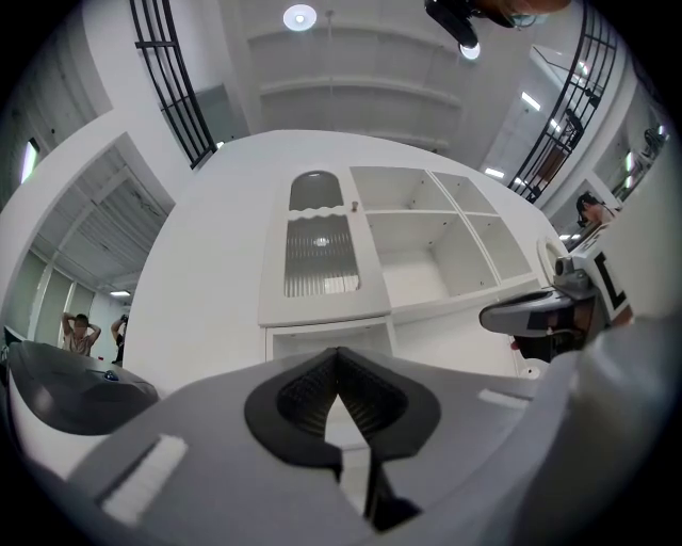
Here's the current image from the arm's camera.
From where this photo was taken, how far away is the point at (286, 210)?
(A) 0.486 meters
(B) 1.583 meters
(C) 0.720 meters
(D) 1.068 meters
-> (A) 0.486 meters
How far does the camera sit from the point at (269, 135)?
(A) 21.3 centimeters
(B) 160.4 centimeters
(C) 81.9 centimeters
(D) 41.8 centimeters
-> (B) 160.4 centimeters
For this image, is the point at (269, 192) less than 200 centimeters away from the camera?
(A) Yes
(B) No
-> (A) Yes
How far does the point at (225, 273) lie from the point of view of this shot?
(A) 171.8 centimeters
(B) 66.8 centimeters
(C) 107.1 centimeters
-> (B) 66.8 centimeters
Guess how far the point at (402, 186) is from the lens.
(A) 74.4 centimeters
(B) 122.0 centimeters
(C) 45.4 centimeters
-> (A) 74.4 centimeters
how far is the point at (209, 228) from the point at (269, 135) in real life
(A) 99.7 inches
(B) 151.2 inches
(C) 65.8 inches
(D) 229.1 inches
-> (C) 65.8 inches
